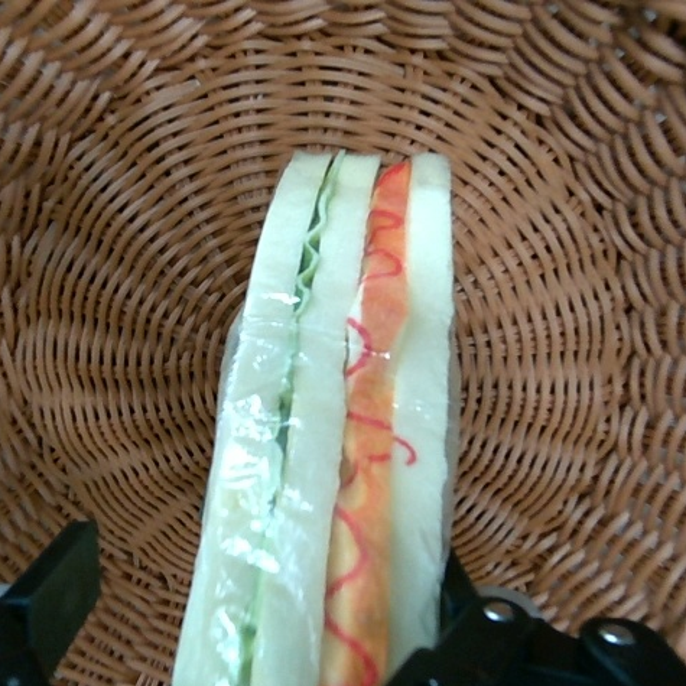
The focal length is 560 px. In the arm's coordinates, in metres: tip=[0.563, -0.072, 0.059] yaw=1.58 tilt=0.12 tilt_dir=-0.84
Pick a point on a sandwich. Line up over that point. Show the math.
Sandwich: at (334, 433)
Going straight down, the gripper lands at: (280, 462)
Gap right in the image ≈ 0.022 m
Gap up in the image ≈ 0.045 m
Image right, in the arm's axes = (cos(yaw), sin(yaw)) = (cos(1.58), sin(1.58)) = (-0.009, 1.000)
Image up, in the arm's axes = (-sin(yaw), cos(yaw)) = (-1.000, -0.009)
Move = gap right × image right + gap up × image up = 0.022 × (-0.009, 1.000) + 0.045 × (-1.000, -0.009) = (-0.045, 0.022) m
Target = tip + move = (0.563, -0.072) + (-0.045, 0.022) = (0.518, -0.050) m
Distance to move = √((-0.045)² + 0.022²) = 0.050 m
Lined up before moving (within 0.02 m)? 0.050 ≥ 0.02, so no
